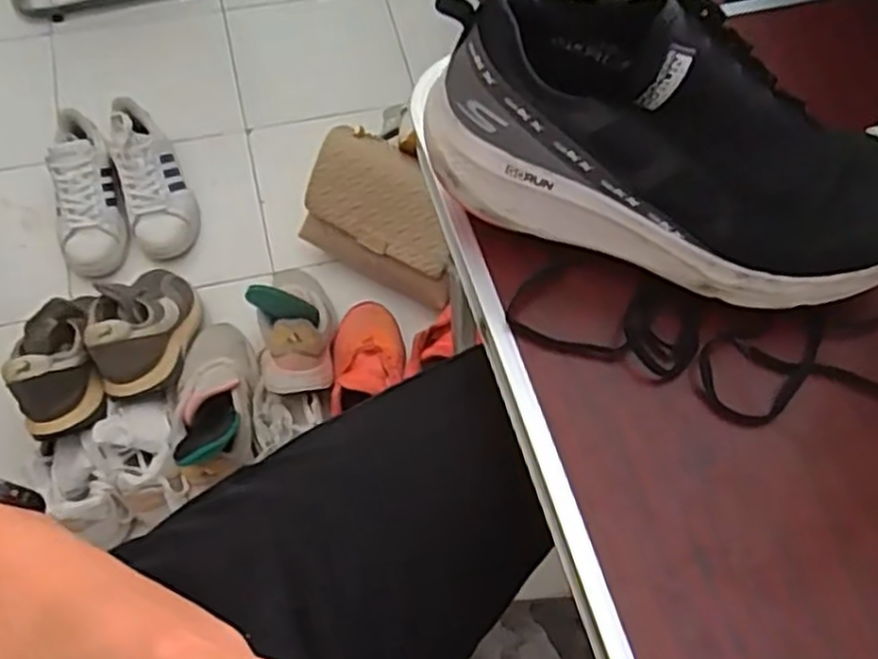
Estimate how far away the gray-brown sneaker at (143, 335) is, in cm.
97.7
